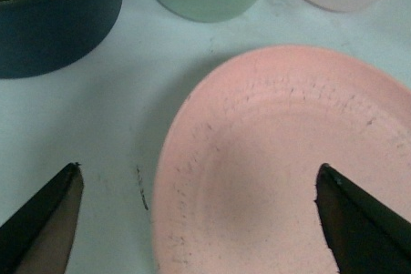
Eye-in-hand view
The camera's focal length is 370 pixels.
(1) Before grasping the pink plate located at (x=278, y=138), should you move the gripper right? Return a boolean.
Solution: True
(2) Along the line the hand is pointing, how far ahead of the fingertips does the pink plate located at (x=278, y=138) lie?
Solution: That'd be 11.7 centimetres.
